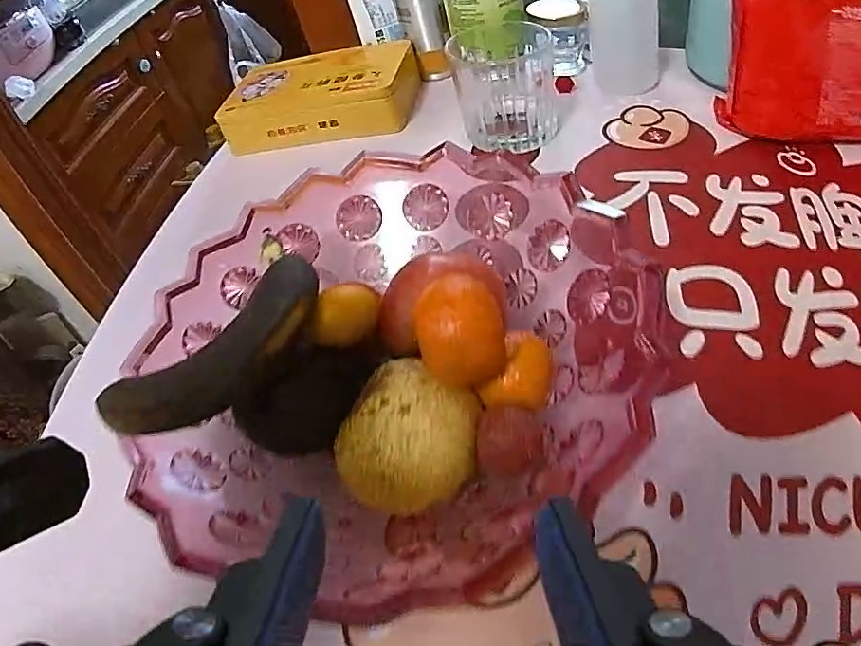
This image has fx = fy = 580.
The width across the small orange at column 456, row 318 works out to 3.7 cm.
